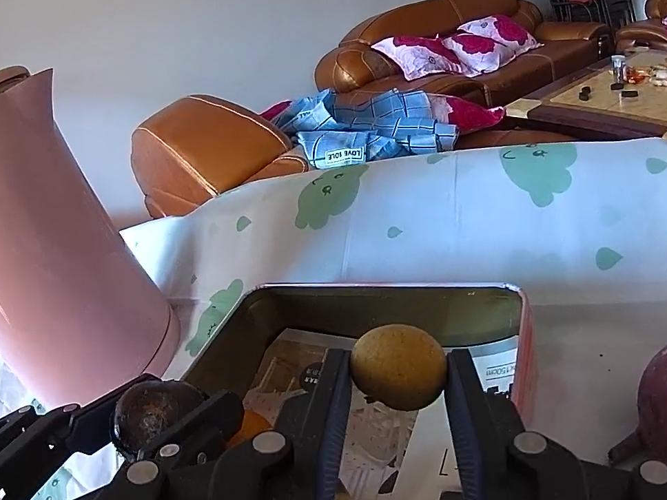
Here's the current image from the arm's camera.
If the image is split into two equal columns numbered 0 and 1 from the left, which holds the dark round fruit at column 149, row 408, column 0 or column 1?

column 0

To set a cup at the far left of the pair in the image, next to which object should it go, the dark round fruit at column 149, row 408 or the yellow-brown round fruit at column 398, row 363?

the dark round fruit

